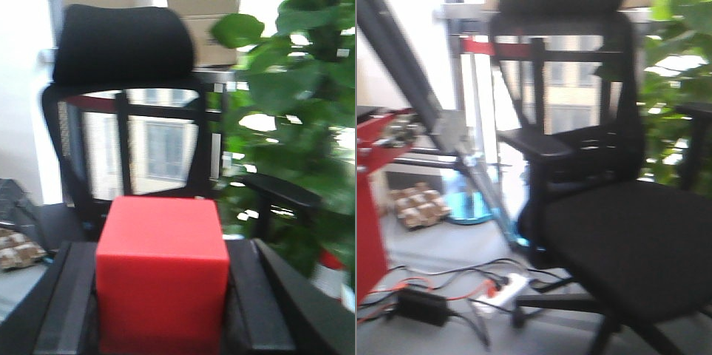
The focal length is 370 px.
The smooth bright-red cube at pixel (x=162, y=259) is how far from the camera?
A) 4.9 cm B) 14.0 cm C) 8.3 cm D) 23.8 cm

C) 8.3 cm

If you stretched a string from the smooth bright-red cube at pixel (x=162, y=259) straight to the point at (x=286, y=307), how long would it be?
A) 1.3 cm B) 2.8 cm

B) 2.8 cm

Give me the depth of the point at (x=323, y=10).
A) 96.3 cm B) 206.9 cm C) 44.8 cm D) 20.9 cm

A) 96.3 cm

